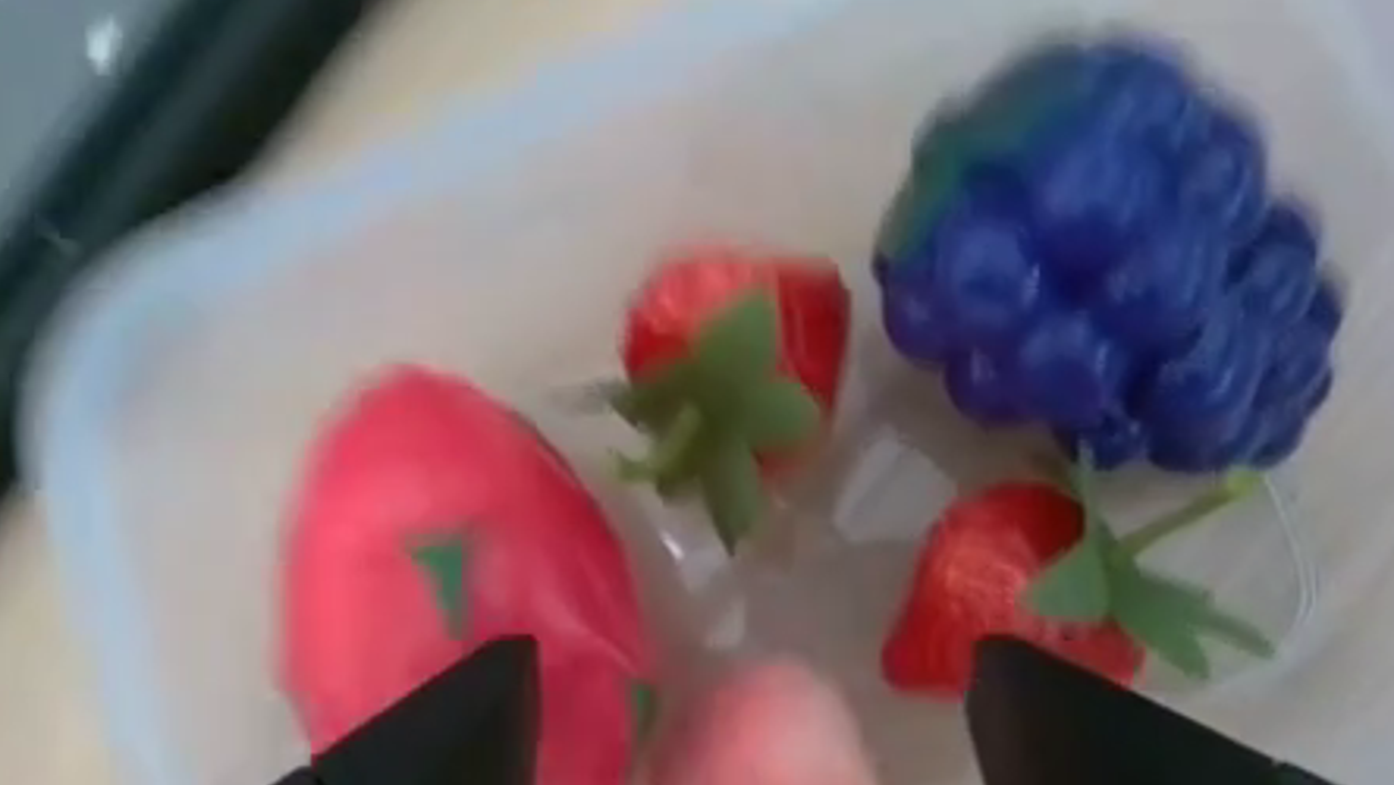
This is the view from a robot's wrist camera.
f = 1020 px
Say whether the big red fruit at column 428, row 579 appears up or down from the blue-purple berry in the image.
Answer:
Down
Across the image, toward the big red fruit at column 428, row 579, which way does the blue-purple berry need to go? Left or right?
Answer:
Left
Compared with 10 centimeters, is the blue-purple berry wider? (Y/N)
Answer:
N
